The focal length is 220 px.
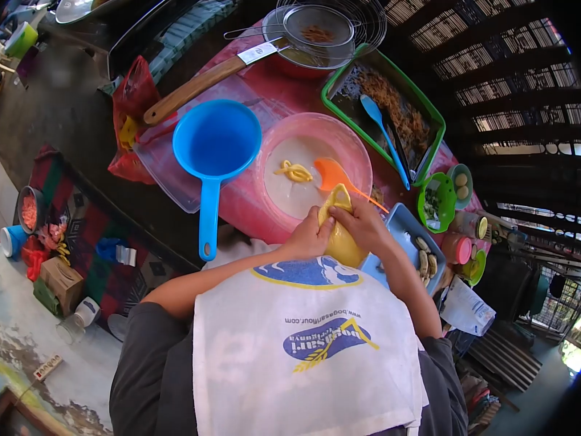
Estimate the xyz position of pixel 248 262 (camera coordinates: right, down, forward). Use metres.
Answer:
(-0.053, 0.057, 0.283)

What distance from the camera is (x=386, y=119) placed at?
507 millimetres

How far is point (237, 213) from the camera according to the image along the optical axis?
45.3 centimetres

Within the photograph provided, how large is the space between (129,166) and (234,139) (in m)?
0.276

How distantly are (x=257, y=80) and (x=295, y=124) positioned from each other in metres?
0.163

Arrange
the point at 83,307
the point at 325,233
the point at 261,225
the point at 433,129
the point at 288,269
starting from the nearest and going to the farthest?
the point at 288,269 < the point at 325,233 < the point at 261,225 < the point at 433,129 < the point at 83,307

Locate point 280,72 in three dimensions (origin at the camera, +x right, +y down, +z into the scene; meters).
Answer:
(-0.016, -0.350, 0.454)

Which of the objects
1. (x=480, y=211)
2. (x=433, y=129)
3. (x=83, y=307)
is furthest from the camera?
(x=83, y=307)

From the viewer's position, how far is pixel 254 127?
34.7 cm

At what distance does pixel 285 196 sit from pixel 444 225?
45.7 cm

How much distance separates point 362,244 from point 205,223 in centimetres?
23.2

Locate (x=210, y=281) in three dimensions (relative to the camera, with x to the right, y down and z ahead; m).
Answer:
(-0.096, 0.078, 0.250)

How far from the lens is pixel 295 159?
477 millimetres

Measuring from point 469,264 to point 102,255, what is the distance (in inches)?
73.04

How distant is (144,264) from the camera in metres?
1.095

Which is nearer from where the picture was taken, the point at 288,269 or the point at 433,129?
the point at 288,269

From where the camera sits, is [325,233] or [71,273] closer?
[325,233]

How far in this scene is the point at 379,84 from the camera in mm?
500

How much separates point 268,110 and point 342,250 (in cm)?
34.1

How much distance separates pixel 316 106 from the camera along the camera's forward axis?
0.501 meters

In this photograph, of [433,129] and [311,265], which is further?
[433,129]

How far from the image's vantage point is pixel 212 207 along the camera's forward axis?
311 millimetres

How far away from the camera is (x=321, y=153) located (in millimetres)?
486
